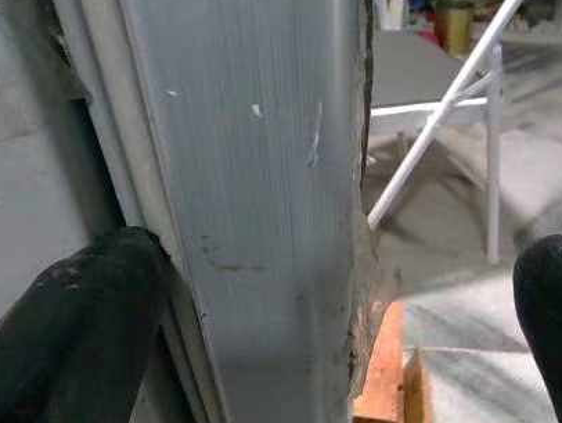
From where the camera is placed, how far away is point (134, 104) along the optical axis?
0.08 metres

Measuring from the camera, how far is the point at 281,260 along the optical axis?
4.05 inches

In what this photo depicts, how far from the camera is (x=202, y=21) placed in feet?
0.24

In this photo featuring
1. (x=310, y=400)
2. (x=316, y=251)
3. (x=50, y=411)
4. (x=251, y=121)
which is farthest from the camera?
(x=310, y=400)

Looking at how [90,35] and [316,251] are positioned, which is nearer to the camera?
[90,35]

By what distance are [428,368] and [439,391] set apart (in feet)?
0.15

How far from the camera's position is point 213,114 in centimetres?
8.1

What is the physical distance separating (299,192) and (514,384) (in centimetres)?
95.0

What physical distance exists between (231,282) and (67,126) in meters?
0.04

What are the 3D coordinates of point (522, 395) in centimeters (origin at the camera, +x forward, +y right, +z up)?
(89.7, 39.6, -30.2)

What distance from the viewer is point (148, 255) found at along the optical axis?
0.305 ft

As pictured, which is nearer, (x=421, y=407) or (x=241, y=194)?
(x=241, y=194)

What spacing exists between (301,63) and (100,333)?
0.05 meters

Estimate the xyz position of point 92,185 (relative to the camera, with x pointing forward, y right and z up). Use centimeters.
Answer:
(9.4, -3.1, 0.4)

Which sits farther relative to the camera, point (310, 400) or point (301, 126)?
point (310, 400)

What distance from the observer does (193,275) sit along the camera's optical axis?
0.334 ft

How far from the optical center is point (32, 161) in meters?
0.09

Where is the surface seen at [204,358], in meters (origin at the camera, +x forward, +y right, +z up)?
(0.121, -0.016, -0.032)

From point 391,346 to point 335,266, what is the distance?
72.0 cm

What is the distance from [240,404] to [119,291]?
5.9cm

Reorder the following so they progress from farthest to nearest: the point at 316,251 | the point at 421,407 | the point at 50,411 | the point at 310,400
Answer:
the point at 421,407 > the point at 310,400 > the point at 316,251 > the point at 50,411

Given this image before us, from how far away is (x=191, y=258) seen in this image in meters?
0.10

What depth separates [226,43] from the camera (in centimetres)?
7.6
